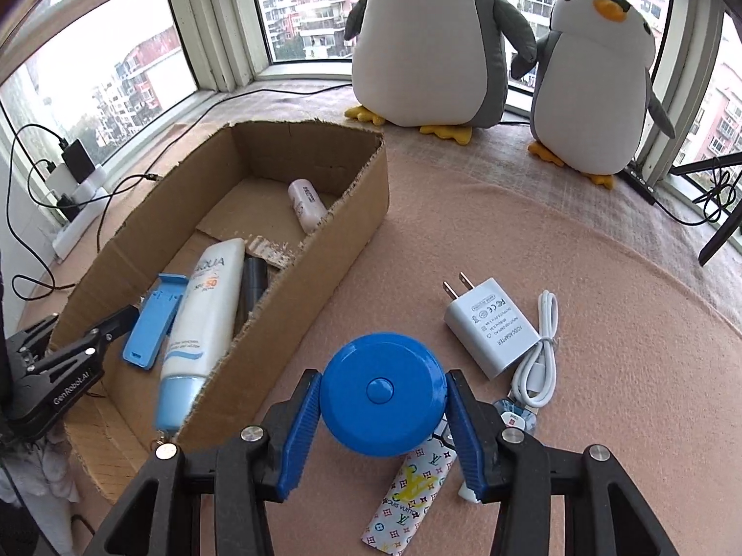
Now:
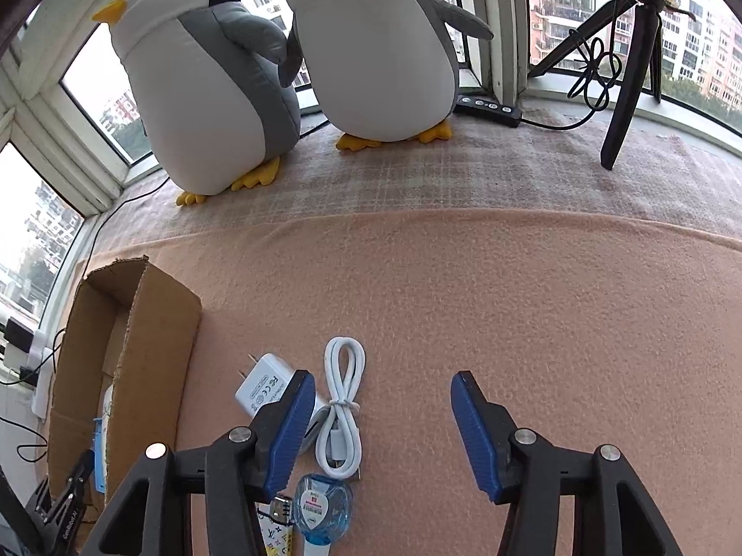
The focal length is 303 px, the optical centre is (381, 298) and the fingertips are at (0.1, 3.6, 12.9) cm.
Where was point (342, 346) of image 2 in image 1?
[552, 299]
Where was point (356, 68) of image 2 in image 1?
[584, 104]
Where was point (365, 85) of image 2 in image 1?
[583, 119]
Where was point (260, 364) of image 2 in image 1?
[487, 283]
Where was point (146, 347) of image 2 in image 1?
[354, 216]
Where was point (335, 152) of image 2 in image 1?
[524, 152]
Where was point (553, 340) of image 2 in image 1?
[661, 356]
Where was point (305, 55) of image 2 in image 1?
[549, 67]
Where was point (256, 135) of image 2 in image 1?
[474, 101]
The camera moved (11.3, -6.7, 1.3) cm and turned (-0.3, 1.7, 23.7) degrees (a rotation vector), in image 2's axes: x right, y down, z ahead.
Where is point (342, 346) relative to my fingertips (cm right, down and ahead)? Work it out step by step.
Same point in image 1: (552, 299)
Lens distortion: too large to triangulate
Depth ≈ 15.8 cm
Right of the camera = (x - centre x) × depth / focal length = (342 - 381) × 15.8 / 303 = -2.0 cm
Down from the camera = (y - centre y) × depth / focal length = (346 - 298) × 15.8 / 303 = 2.5 cm
From the fingertips = (right, down, depth) - fingertips = (-2.0, 2.5, 15.8) - (0.1, 3.6, 12.9) = (-2.1, -1.1, 2.9) cm
Between the fingers? no
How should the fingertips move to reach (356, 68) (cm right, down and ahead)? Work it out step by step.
Same point in image 1: (584, 104)
Lens distortion: too large to triangulate
Depth ≈ 17.7 cm
Right of the camera ≈ -1.9 cm
Down from the camera ≈ -17.2 cm
From the fingertips = (right, down, depth) - fingertips = (-1.9, -17.2, 17.7) - (0.1, 3.6, 12.9) = (-2.0, -20.8, 4.8) cm
Between the fingers? no
